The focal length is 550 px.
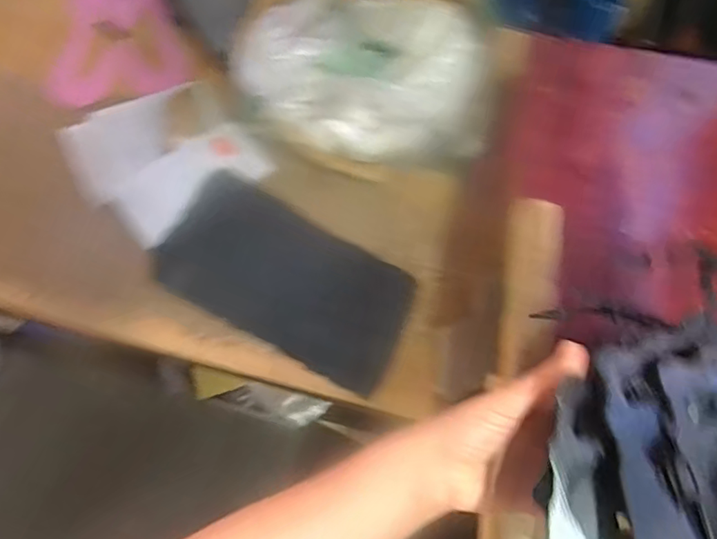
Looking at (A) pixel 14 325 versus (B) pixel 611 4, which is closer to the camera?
(A) pixel 14 325

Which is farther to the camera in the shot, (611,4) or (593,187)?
(611,4)

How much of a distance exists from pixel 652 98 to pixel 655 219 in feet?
0.480

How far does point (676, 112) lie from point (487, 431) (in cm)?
46.4

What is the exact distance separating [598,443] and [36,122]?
77.2 centimetres

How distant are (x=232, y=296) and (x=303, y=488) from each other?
0.339 meters

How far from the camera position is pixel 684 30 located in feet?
4.769

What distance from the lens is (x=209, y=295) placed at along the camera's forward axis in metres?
0.622

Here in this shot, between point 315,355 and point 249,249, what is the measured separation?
0.144m

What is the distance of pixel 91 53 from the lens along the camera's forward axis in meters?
0.785

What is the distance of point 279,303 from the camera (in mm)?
631

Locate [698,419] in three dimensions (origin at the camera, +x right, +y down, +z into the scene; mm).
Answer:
(177, 78, 278)

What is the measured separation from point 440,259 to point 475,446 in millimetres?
378

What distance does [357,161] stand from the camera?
67.4 centimetres

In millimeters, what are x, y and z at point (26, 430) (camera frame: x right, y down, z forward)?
(-894, 433, 1489)

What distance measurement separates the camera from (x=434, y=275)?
0.667m

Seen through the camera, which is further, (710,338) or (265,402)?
(265,402)

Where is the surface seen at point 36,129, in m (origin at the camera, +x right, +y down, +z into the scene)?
(-0.423, -0.183, 0.732)

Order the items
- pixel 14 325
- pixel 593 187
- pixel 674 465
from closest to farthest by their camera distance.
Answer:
1. pixel 674 465
2. pixel 593 187
3. pixel 14 325

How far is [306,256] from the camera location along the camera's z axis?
0.638m

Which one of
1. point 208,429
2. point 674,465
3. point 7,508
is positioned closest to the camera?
point 674,465

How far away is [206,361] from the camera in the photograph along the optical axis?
608 millimetres

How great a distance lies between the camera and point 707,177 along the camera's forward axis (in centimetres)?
55.8
